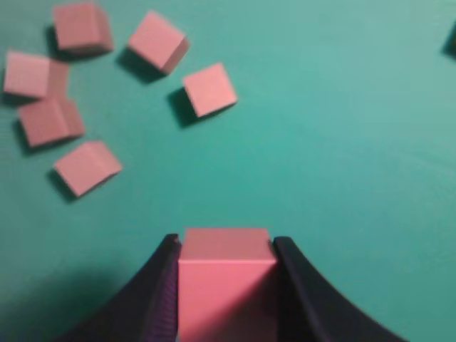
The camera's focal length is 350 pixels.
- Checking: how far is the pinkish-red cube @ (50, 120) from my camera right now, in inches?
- roughly 9.9 in
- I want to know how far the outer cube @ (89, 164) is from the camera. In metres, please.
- roughly 0.252 m
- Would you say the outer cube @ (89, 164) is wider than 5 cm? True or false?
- false
